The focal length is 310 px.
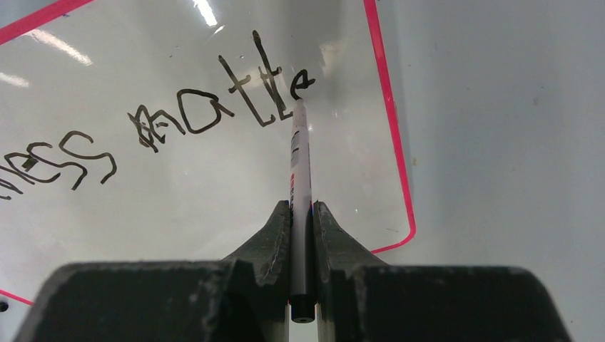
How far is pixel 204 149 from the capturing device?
213mm

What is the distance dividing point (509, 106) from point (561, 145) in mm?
63

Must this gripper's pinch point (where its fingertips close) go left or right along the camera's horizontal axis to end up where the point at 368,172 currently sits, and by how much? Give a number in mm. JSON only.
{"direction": "right", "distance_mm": 51}

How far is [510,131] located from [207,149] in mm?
303

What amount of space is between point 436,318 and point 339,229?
0.073m

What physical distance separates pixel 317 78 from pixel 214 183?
0.368ft

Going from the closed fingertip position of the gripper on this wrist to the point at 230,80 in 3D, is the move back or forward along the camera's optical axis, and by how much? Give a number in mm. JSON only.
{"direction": "forward", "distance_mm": 32}

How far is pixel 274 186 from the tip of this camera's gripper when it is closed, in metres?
0.096

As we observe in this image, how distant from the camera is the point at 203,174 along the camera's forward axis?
8.94 inches

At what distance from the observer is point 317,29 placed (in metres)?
0.166

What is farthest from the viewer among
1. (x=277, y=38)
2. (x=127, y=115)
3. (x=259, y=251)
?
(x=127, y=115)

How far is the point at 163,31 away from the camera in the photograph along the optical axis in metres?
0.160

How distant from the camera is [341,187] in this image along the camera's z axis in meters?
0.250

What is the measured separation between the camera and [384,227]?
29.8 centimetres

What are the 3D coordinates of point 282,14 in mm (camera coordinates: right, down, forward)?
(-12, -83, 160)

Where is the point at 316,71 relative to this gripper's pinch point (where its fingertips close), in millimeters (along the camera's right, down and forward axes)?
(7, -77, 32)

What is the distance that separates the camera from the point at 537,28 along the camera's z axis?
1.035 feet

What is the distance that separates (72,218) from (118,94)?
5.21 inches

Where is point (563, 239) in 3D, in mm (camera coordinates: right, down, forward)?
(261, 68, 307)

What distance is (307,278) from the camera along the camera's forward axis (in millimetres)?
103

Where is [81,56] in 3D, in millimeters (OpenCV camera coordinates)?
(-121, -63, 164)

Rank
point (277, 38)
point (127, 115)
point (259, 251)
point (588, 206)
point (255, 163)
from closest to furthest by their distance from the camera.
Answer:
1. point (259, 251)
2. point (277, 38)
3. point (127, 115)
4. point (255, 163)
5. point (588, 206)

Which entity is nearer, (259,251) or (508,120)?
(259,251)

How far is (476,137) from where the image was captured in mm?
324

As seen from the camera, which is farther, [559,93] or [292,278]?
[559,93]

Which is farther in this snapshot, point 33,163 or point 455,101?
point 455,101

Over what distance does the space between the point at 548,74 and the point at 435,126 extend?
4.77 inches
